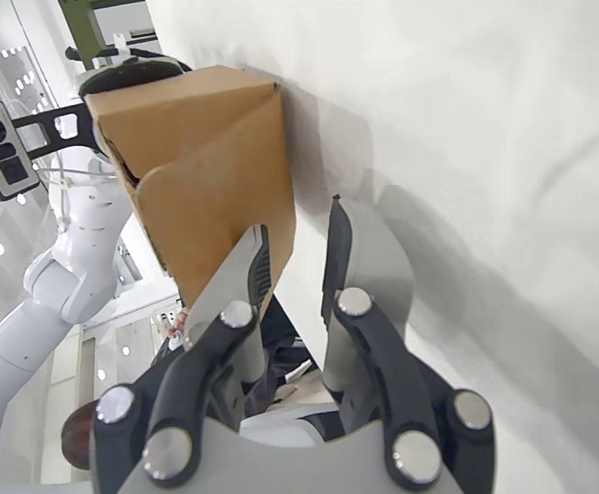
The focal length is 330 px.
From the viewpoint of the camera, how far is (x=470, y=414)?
0.066 meters

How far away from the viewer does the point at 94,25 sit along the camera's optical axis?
0.760 meters

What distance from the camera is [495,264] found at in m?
0.071

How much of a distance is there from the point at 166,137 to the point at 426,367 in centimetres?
11.9

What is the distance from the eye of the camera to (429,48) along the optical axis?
0.063m

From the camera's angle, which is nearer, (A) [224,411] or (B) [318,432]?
(A) [224,411]

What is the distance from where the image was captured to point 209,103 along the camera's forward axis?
130mm

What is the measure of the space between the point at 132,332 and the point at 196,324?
6450 millimetres

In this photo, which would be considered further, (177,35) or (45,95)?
(45,95)

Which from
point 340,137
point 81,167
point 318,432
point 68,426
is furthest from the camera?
point 68,426

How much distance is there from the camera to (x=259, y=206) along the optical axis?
0.153 metres

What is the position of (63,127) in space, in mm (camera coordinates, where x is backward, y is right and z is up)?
(-261, -196, 99)

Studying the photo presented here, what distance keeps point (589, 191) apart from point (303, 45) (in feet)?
0.335

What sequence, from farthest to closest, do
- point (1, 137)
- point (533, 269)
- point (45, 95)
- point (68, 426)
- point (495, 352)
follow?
point (45, 95) → point (68, 426) → point (1, 137) → point (495, 352) → point (533, 269)

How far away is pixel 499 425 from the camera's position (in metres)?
0.095

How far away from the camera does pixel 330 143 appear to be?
0.410 feet

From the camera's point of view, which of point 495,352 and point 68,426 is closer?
point 495,352

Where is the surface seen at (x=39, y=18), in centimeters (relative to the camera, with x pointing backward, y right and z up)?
(-452.7, -398.1, 346.3)

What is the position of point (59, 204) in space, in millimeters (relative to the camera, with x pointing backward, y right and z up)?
(-371, -277, 50)

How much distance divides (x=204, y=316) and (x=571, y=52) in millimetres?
93

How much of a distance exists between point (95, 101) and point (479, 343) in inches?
6.59

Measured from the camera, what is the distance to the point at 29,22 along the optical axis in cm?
454.2

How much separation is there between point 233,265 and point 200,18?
0.766 ft
